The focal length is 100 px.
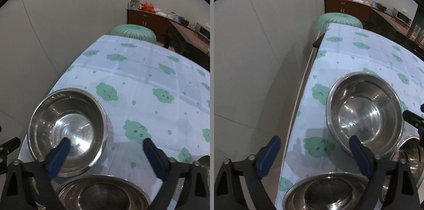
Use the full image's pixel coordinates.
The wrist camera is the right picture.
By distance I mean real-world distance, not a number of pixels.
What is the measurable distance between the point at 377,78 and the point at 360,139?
141mm

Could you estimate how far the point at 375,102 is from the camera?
0.713 feet

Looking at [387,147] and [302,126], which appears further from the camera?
[302,126]

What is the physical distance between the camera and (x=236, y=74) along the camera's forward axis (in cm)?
24.5

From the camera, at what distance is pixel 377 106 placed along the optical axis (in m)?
0.219

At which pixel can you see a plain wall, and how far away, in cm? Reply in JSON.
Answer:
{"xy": [236, 64], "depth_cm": 23.1}

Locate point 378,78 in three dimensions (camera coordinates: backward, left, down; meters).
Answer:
(-0.187, -0.133, -0.061)

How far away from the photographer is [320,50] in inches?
11.79

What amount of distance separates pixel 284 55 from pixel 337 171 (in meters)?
0.655

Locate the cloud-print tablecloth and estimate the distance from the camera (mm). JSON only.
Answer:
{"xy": [365, 53], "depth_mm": 295}

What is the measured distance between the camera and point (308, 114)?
22.2cm

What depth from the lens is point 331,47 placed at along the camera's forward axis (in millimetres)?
305

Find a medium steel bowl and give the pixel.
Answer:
[414, 158]

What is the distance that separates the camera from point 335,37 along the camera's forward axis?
33.0 cm

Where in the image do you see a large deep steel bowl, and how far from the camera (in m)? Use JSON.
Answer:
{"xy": [364, 111], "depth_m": 0.221}

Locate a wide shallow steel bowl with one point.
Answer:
(326,192)

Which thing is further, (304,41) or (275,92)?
(304,41)

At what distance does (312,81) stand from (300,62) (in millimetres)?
721

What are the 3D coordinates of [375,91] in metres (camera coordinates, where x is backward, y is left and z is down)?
(-0.205, -0.134, -0.034)

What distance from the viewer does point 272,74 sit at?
0.482 m

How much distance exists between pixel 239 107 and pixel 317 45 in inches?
32.22

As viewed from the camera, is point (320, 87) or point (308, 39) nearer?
point (320, 87)
